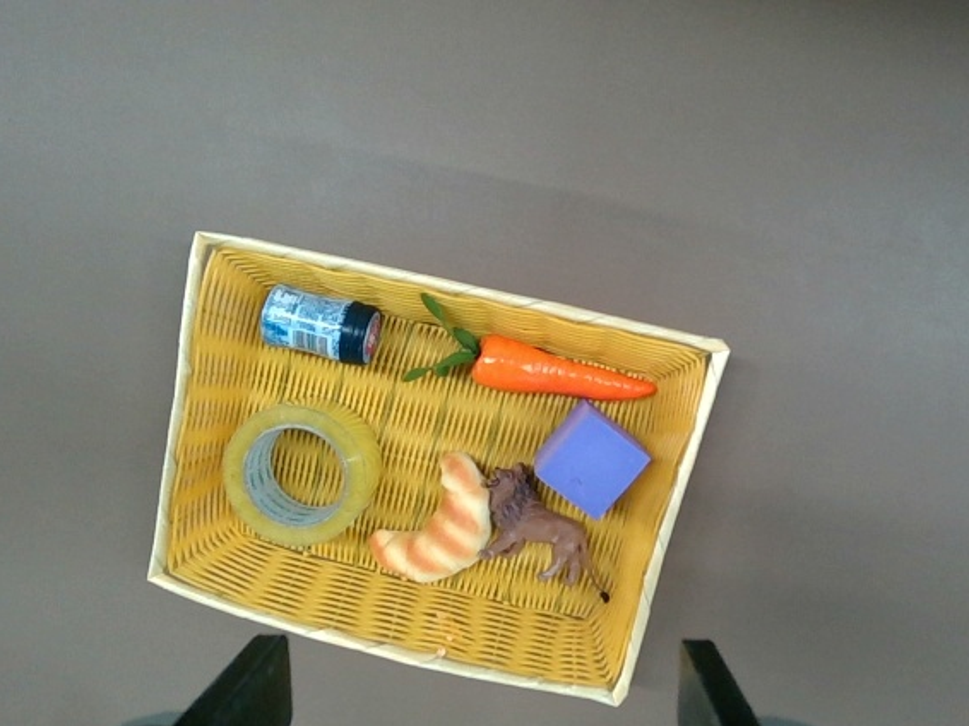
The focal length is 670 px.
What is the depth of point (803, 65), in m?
0.498
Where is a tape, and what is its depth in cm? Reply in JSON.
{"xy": [281, 517], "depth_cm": 52.4}
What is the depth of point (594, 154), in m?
0.513
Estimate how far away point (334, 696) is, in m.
0.588
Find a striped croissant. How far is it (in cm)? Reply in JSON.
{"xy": [425, 555], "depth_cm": 53.2}
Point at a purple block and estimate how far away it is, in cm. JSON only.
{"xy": [589, 461], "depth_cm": 49.0}
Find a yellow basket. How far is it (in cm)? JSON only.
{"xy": [493, 624], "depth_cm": 54.9}
